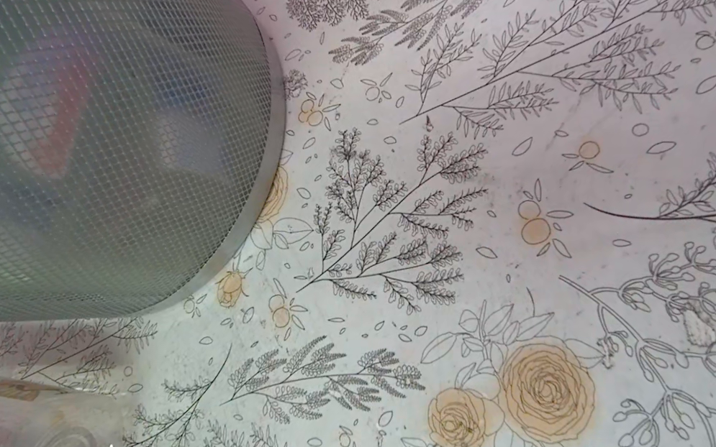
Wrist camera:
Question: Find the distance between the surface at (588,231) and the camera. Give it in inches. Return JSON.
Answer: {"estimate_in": 8.5}

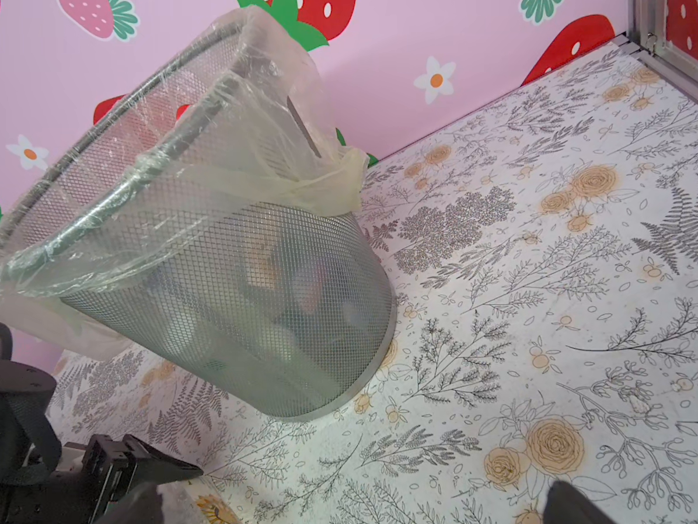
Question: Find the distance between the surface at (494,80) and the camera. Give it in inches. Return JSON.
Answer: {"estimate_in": 24.5}

